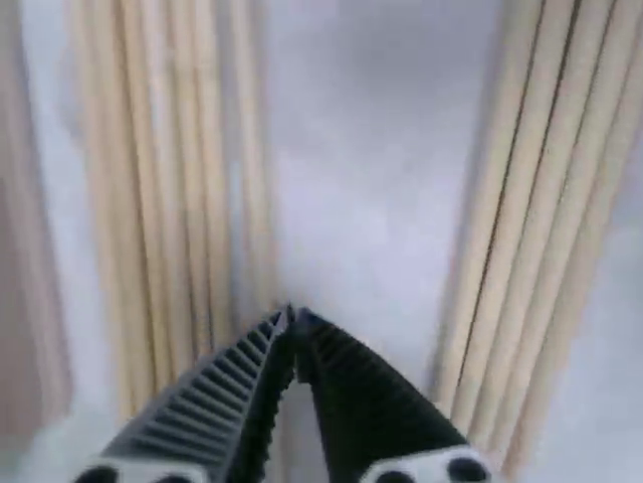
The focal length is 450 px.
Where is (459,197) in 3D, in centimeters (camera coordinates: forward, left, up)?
(11.3, -3.4, 1.1)

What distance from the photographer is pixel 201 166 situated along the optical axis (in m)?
0.122

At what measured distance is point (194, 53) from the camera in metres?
0.111

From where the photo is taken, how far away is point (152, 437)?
8.6 cm

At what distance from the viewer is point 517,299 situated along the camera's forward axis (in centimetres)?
11.7

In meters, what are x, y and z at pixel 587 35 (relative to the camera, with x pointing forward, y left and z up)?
(0.096, -0.056, 0.044)

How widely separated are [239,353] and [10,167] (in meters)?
0.083

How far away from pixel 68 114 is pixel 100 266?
43 millimetres

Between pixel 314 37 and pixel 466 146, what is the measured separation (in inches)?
1.73

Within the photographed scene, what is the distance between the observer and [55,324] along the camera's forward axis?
0.472 ft

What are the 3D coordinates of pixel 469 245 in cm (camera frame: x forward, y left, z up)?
(11.5, -3.7, 0.0)

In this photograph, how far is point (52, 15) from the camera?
11.4 cm

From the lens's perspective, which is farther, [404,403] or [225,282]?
[225,282]

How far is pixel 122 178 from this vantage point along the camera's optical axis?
0.123 meters

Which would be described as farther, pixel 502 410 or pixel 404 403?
pixel 502 410

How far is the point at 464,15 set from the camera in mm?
100

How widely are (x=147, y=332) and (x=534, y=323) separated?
0.111 metres

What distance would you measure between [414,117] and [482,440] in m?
0.094

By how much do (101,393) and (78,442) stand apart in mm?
25

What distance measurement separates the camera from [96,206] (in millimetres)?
126
